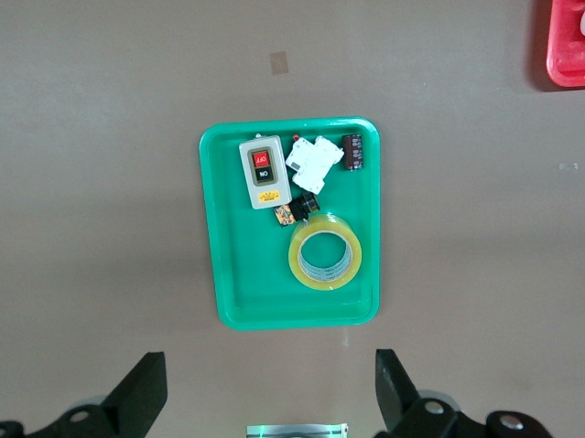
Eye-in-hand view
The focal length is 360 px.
How far is the switch box seen at <263, 173> from me, looking through this camera (m)? Just the number.

0.500

How far is the white breaker seen at <313, 164> from me, looking through this camera (m)? Just the number.

0.514

How far is the surface at <532, 121> from me, looking through this camera (m)? Just the number.

0.535

How far is the surface at <251, 282> from me, looking through this camera (m)? Just the number.

0.597

How far is the surface at <135, 345> from me, looking through this camera (m)? Just the number.

0.626

